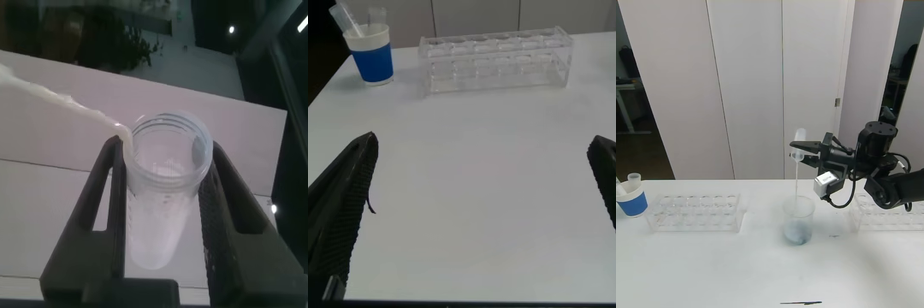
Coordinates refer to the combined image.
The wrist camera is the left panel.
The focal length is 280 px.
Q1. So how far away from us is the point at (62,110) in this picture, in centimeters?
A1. 104.9

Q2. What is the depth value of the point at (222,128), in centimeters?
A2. 124.3

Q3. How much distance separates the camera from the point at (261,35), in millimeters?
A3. 4291

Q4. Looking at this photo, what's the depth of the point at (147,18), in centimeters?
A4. 363.3

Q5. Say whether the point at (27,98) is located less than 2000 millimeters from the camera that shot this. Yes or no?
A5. Yes

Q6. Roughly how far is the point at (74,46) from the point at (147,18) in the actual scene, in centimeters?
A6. 107.6

